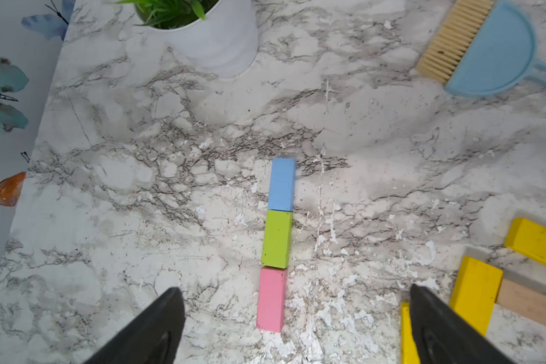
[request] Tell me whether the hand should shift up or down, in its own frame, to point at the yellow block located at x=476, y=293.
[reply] down
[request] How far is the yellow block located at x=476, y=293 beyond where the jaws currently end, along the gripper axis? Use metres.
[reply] 0.095 metres
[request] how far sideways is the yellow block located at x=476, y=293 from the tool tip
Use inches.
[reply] right: 7.1 inches
